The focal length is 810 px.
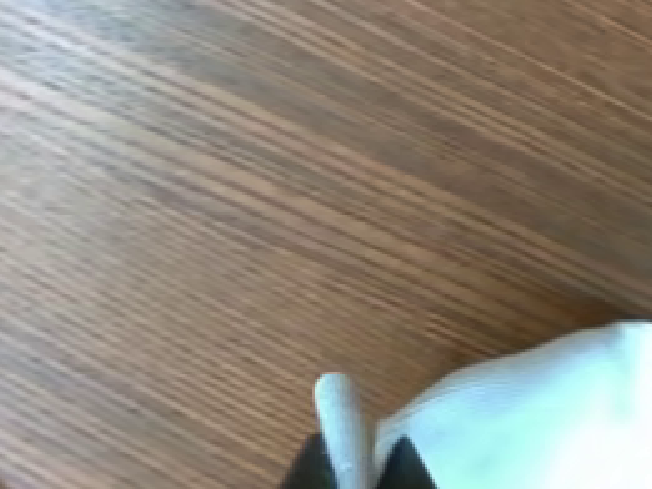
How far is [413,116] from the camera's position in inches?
6.98

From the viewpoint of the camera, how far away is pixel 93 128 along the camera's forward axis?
0.584 ft

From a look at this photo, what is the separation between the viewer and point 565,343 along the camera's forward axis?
180mm

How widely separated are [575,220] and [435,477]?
0.209 ft

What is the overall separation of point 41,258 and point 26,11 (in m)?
0.054

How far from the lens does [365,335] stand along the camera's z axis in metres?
0.183

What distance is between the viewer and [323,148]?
0.585ft

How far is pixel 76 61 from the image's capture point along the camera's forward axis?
6.94 inches

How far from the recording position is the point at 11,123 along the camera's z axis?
178mm

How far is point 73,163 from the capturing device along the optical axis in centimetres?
17.9

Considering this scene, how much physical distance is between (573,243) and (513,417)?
4.1 centimetres

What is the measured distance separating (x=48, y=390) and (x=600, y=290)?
0.125 meters

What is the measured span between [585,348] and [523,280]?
0.78 inches

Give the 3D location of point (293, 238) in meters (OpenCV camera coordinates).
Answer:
(-0.007, -0.002, 0.180)

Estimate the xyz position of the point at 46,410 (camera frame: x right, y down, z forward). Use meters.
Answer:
(-0.061, 0.036, 0.185)

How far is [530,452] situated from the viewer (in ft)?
0.575

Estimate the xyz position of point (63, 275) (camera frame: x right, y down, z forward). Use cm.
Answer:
(-5.7, 0.7, 18.2)

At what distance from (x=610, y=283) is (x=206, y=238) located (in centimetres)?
9.1
